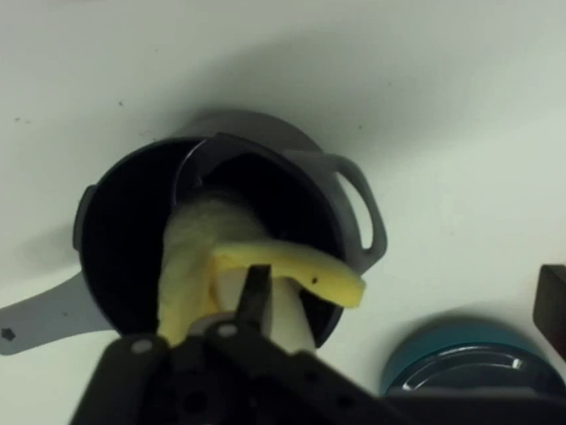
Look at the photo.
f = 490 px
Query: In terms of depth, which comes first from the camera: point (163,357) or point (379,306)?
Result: point (163,357)
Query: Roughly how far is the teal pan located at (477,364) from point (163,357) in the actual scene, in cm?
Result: approx. 22.7 centimetres
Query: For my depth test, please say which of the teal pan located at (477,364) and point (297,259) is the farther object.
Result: the teal pan located at (477,364)
